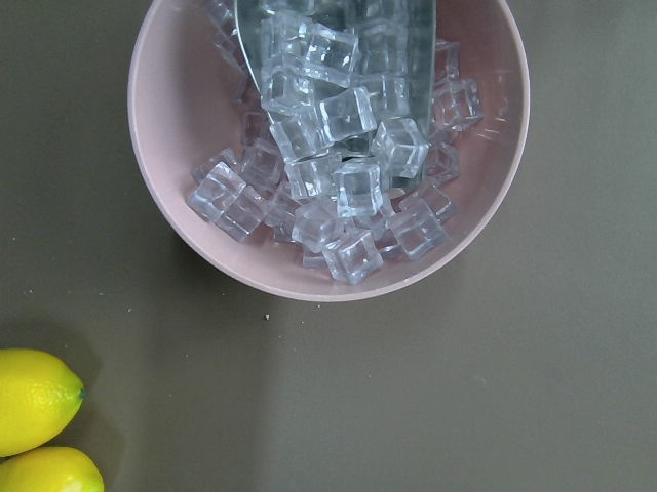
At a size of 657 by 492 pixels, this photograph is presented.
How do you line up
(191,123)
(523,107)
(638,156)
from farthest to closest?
(638,156)
(191,123)
(523,107)

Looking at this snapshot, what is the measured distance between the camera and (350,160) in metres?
0.250

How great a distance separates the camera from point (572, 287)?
0.332m

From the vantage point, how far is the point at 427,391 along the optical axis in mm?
338

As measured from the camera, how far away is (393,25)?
242mm

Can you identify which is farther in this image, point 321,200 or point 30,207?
point 30,207

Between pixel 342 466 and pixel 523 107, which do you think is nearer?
pixel 523 107

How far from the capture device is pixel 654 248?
1.083 ft

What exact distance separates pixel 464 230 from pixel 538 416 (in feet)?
0.584

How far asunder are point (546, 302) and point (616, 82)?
160 millimetres

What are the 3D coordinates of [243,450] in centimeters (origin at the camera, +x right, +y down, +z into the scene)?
(-6.2, 15.0, 34.3)

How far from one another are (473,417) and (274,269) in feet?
0.610

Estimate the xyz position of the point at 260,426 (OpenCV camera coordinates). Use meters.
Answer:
(-0.049, 0.132, 0.342)

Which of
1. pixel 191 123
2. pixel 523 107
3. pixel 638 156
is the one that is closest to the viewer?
pixel 523 107

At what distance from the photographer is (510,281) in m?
0.333

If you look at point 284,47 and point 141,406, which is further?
point 141,406

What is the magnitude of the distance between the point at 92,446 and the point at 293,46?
1.019ft

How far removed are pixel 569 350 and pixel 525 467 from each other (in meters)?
0.091

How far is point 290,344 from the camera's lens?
1.112ft

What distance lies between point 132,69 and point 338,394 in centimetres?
24.4

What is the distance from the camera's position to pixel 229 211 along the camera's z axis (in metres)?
0.271

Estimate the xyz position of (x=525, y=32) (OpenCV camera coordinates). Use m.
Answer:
(0.136, -0.147, 0.326)

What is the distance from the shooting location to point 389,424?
0.340 m
